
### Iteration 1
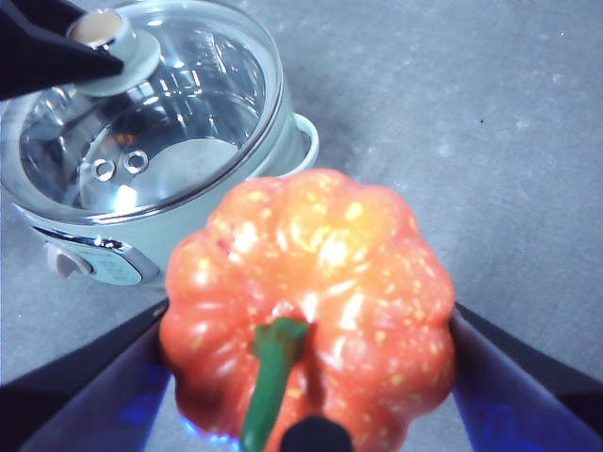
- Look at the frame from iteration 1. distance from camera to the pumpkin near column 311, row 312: 9.3 centimeters.

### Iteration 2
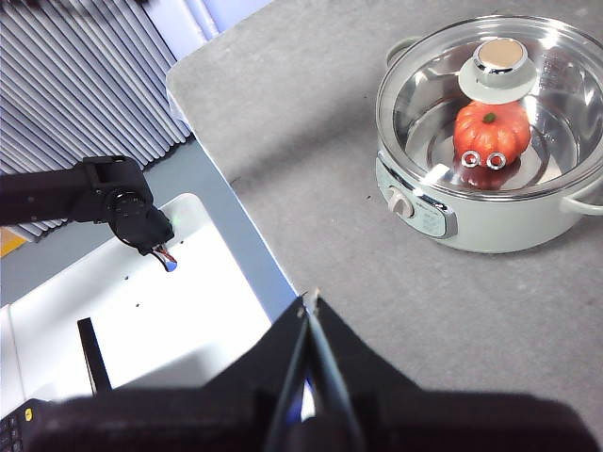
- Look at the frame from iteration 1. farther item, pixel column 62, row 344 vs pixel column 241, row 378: Pixel column 62, row 344.
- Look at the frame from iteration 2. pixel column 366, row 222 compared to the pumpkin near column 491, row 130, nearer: The pumpkin near column 491, row 130.
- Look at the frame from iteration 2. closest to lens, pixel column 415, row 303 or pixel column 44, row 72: Pixel column 415, row 303.
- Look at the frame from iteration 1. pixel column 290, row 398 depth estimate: 8.8 centimeters.
